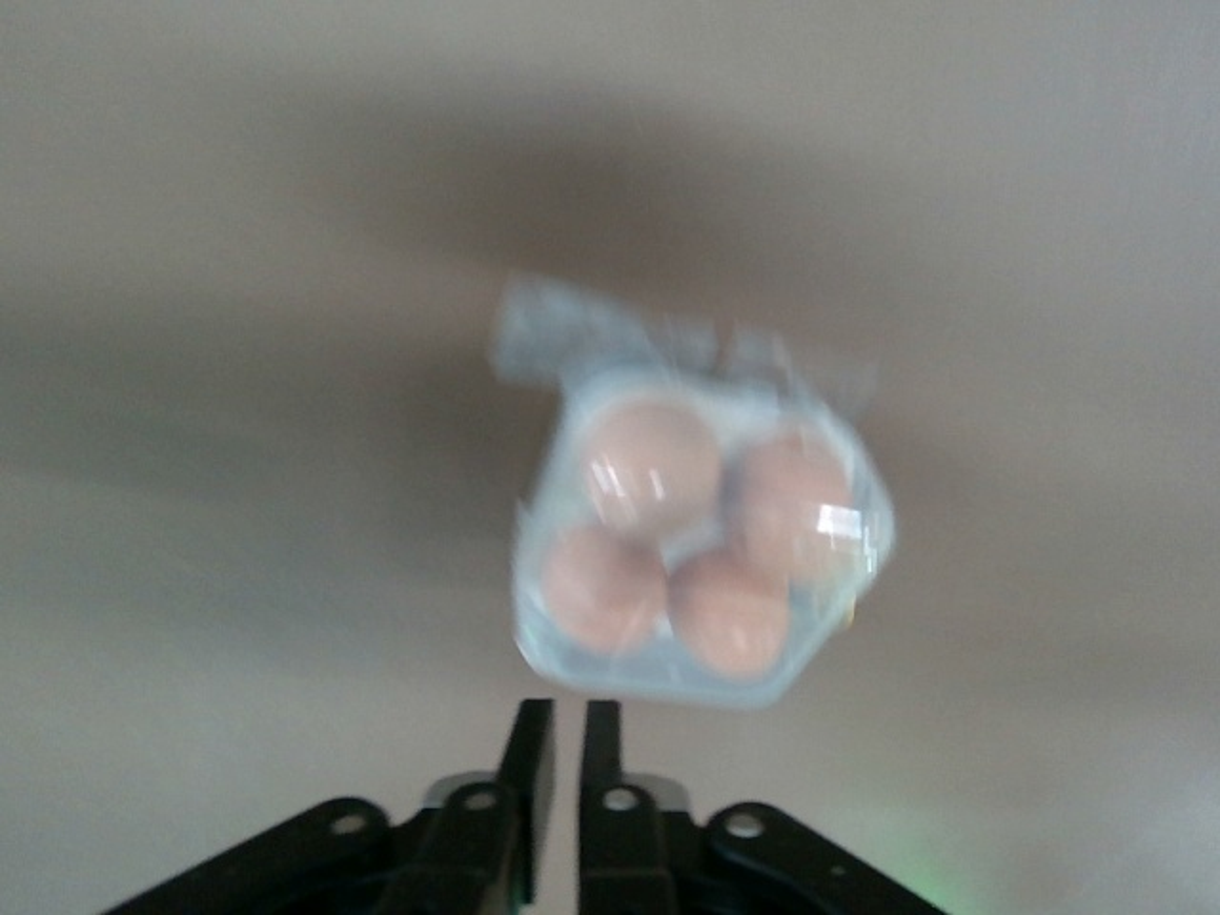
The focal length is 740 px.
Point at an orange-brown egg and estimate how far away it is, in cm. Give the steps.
Pixel: (650, 456)
Edge pixels: (624, 405), (679, 529)
Span in the image = √((679 − 624)² + (529 − 405)²) = 136 px
Real span ≈ 4.2 cm
Depth = focal length × real span / span in the image = 740 × 4.2 / 136 = 22.9 cm
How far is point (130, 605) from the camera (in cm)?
26.9
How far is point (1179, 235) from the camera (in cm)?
25.2
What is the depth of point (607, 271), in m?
0.226
